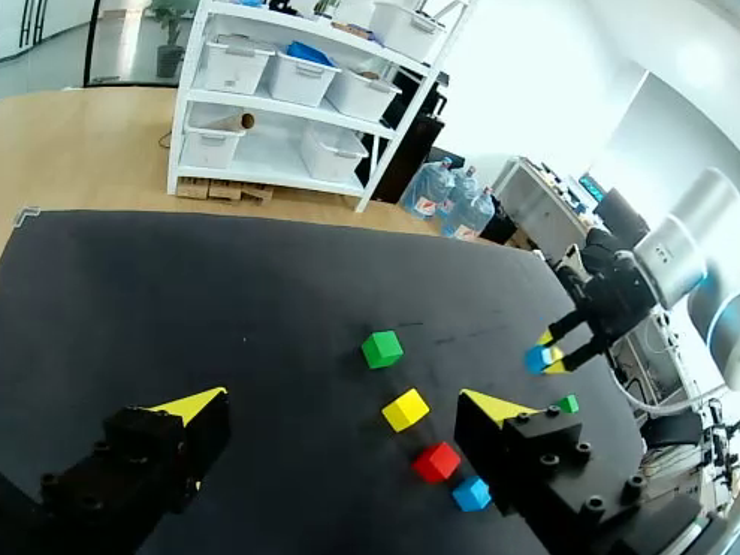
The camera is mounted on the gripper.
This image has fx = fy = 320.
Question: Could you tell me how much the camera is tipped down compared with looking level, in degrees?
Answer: 39

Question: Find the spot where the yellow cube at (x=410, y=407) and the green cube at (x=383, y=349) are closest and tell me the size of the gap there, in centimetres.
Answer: 4

